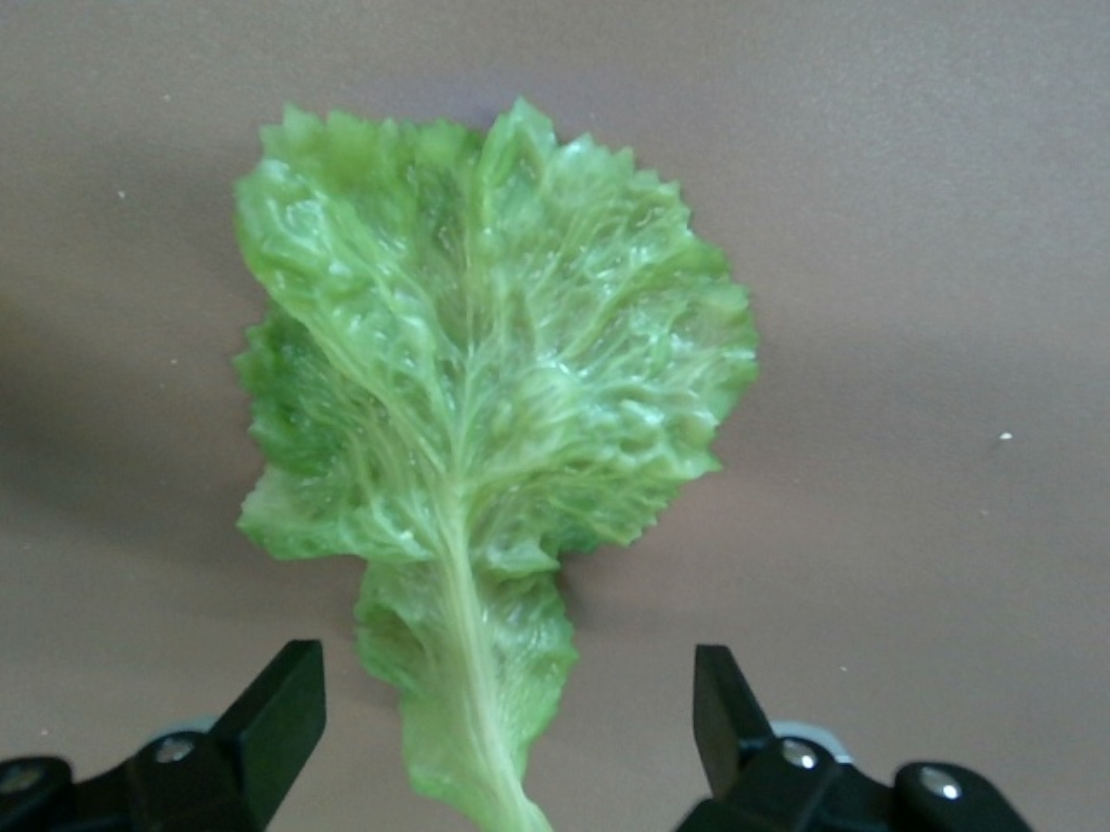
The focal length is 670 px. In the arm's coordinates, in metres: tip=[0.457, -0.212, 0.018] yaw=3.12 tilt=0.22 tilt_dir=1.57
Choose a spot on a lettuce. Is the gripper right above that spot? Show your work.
Lettuce: pixel (498, 356)
Where the gripper would land: (515, 663)
Offset right in the image: about -0.001 m
Offset up in the image: about 0.076 m
Image right, in the arm's axes = (cos(yaw), sin(yaw)) = (cos(3.12), sin(3.12)) = (-1.000, 0.022)
Image up, in the arm's axes = (-sin(yaw), cos(yaw)) = (-0.022, -1.000)
Move = offset right * image right + offset up * image up = -0.001 * (-1.000, 0.022) + 0.076 * (-0.022, -1.000) = (-0.001, -0.076) m
New position = tip + move = (0.457, -0.212) + (-0.001, -0.076) = (0.456, -0.288) m
Length of the move = sqrt((-0.001)^2 + (-0.076)^2) = 0.076 m
Lined up (within 0.02 m)? 0.076 >= 0.02, so no
